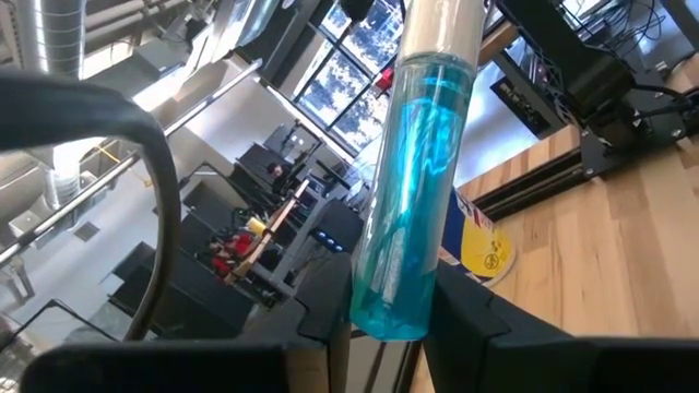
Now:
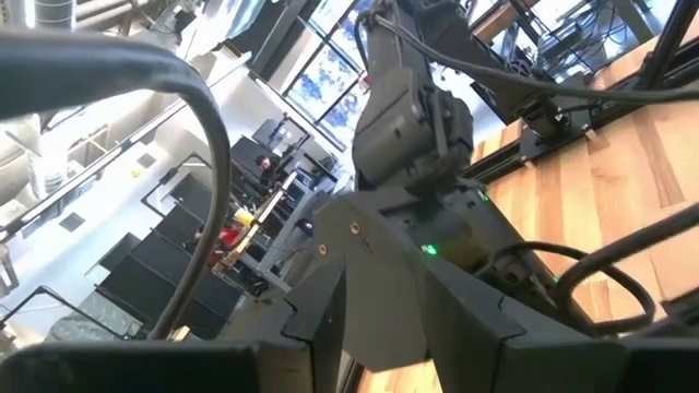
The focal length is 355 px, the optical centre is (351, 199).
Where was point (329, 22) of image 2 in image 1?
[339, 27]
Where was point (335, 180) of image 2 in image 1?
[348, 187]
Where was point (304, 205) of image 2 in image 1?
[317, 213]
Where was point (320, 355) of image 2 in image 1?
on the gripper
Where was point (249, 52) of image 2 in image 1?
[260, 60]
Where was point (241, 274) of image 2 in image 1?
[254, 285]
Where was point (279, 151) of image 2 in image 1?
[291, 158]
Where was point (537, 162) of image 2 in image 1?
[607, 177]
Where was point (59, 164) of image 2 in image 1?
[72, 175]
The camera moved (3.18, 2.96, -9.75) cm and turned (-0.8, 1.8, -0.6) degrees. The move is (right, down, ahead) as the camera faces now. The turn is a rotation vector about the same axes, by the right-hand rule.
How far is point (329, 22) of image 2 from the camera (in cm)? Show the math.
Match in image 1: (339, 27)
Lens distortion: small
With the camera's turn undone = (339, 27) rotated by (0.8, -1.8, 0.6) degrees = (330, 20)
Shift in y = 20 - 22 = -2 px, too small to triangulate
Estimated depth ~ 470.2 cm
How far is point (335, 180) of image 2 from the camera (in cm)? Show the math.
Match in image 1: (348, 187)
Lens distortion: small
With the camera's turn undone = (348, 187) rotated by (0.8, -1.8, 0.6) degrees = (337, 182)
Shift in x = 337 - 335 = 2 px, too small to triangulate
Estimated depth ~ 504.1 cm
